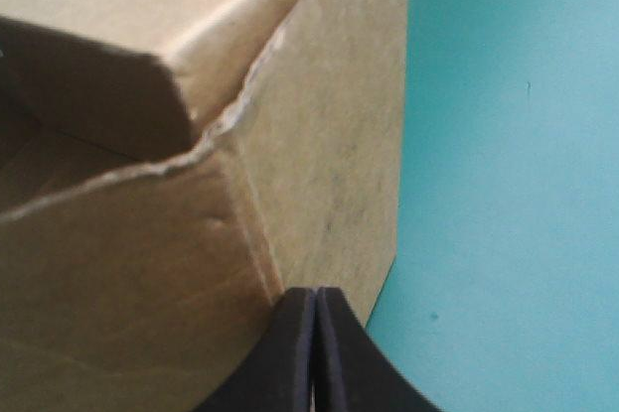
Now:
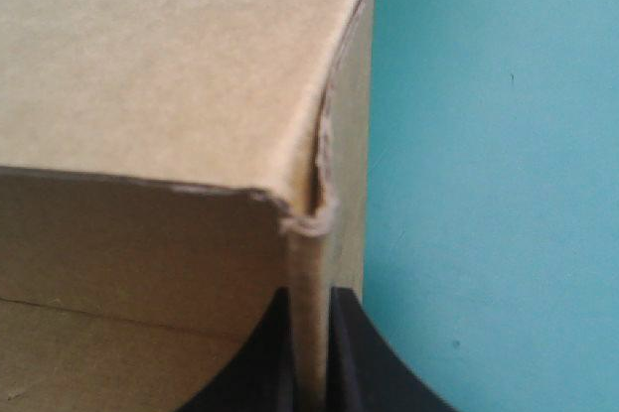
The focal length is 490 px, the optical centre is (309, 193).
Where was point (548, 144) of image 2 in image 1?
[557, 148]
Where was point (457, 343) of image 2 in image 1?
[435, 316]
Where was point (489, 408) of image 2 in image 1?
[458, 387]
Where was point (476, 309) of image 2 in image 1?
[460, 288]
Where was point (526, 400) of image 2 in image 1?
[498, 385]
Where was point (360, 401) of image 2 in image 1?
on the gripper
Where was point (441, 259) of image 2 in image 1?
[433, 236]
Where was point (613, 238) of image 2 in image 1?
[612, 242]
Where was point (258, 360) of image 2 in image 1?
on the gripper
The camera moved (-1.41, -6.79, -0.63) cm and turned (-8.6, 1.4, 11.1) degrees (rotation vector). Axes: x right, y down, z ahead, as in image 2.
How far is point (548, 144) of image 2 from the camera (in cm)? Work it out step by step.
In image 1: (557, 148)
Lens distortion: small
Without the rotation = (557, 148) rotated by (8.6, -1.4, -11.1) degrees = (529, 26)
Shift in y = 26 - 144 = -118 px
Pixels from centre = 26 - 193 = -167 px
Depth = (focal length * move down - pixels from centre * move ahead) / shift = (490 * (-6.79) - (-167) * (-0.63)) / (-118) = (-3327.1 - 105.21) / (-118) = -3432.31 / (-118) = 29.1 cm
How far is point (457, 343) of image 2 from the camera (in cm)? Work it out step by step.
In image 1: (435, 316)
Lens distortion: small
Without the rotation = (435, 316) rotated by (8.6, -1.4, -11.1) degrees = (433, 216)
Shift in y = 216 - 343 = -127 px
Pixels from centre = 216 - 193 = 23 px
Depth = (focal length * move down - pixels from centre * move ahead) / shift = (490 * (-6.79) - 23 * (-0.63)) / (-127) = (-3327.1 - (-14.49)) / (-127) = -3312.61 / (-127) = 26.1 cm
